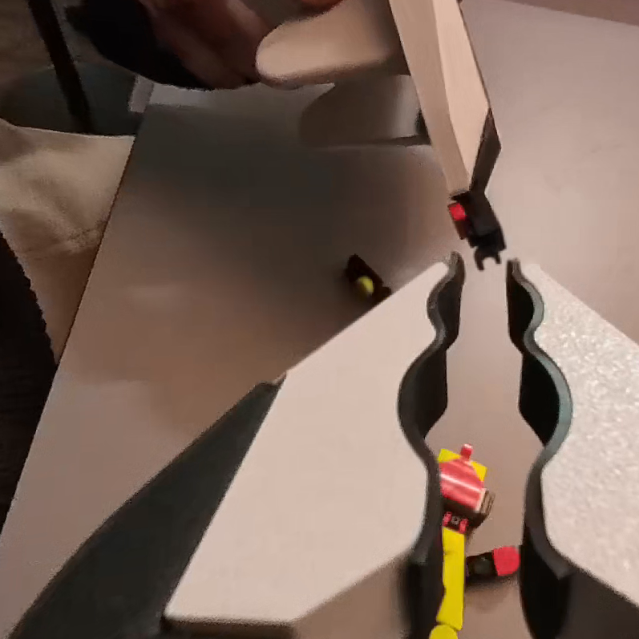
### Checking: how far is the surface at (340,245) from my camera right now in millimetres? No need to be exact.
262

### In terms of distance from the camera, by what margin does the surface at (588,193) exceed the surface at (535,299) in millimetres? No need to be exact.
171

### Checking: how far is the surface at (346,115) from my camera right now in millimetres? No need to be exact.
210

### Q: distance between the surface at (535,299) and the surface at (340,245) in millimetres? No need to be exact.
157

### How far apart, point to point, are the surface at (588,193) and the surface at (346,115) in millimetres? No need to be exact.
135

